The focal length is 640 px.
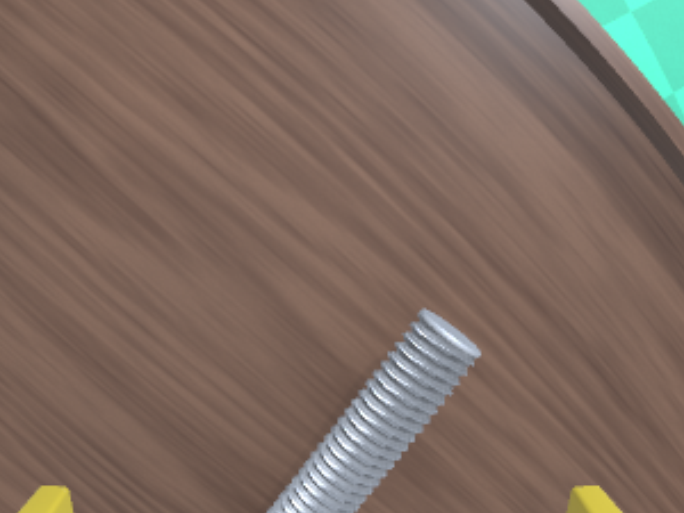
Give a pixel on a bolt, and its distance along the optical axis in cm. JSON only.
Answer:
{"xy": [327, 489], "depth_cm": 12.7}

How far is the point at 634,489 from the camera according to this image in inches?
5.90

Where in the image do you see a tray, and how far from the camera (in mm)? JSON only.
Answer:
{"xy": [231, 251], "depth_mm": 137}

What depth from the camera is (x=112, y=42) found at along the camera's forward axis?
0.421 feet

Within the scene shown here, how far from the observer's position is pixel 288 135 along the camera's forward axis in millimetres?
133

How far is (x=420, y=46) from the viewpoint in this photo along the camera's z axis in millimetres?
131

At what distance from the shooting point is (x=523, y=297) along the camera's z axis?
140 millimetres

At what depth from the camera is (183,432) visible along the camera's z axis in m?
0.14

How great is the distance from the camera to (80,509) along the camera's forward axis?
0.15 meters
